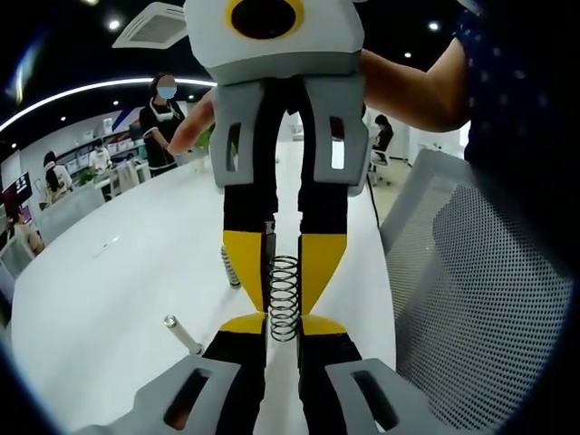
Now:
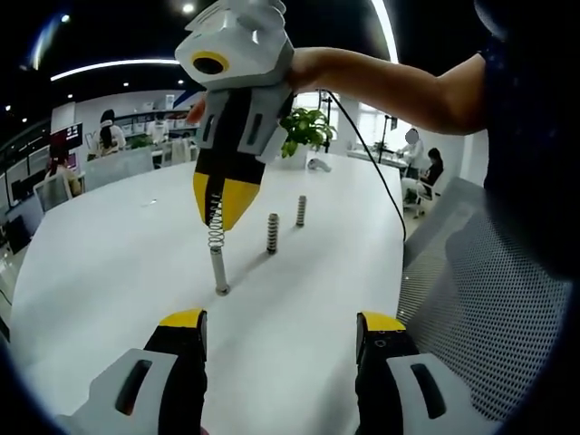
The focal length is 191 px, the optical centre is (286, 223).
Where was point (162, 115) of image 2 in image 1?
[102, 142]
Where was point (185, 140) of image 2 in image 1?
[129, 161]
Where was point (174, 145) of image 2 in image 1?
[119, 170]
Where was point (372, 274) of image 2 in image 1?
[356, 280]
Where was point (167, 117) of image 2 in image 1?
[108, 142]
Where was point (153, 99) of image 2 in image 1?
[92, 127]
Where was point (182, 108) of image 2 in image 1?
[122, 129]
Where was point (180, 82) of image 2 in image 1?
[115, 102]
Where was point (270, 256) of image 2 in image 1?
[236, 290]
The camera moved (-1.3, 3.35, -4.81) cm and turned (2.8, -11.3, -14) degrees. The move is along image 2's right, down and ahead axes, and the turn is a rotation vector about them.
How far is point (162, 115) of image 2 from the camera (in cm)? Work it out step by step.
Same point in image 1: (102, 142)
Lens distortion: too large to triangulate
Estimated depth ≈ 320.4 cm
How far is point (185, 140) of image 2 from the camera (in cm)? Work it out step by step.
Same point in image 1: (129, 161)
Lens distortion: too large to triangulate
Estimated depth ≈ 233.3 cm
